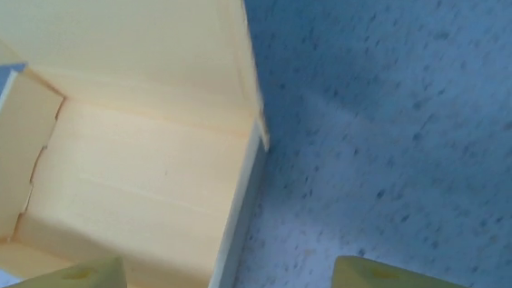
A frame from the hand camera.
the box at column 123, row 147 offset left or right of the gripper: 6.5 centimetres to the left
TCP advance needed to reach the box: 13.3 centimetres
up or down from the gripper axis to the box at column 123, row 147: down
